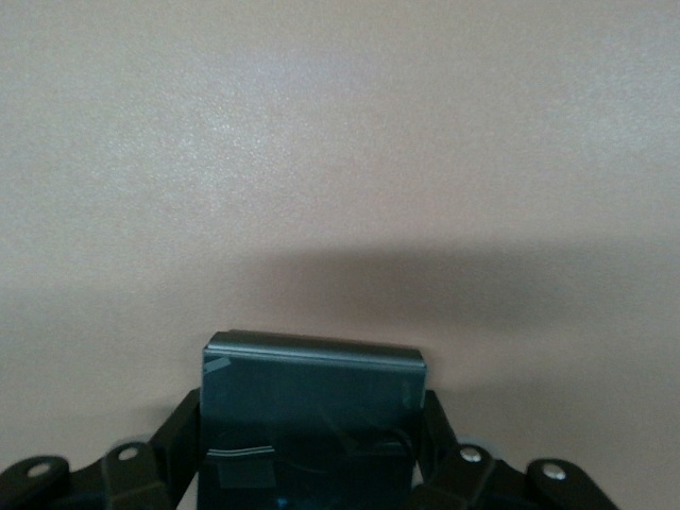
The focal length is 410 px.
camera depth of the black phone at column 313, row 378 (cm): 12.9
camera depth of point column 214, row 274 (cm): 14.6
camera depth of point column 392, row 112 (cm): 14.1
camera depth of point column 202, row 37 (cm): 13.8
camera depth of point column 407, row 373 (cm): 13.0
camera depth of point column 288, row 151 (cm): 14.2
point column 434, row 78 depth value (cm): 14.0
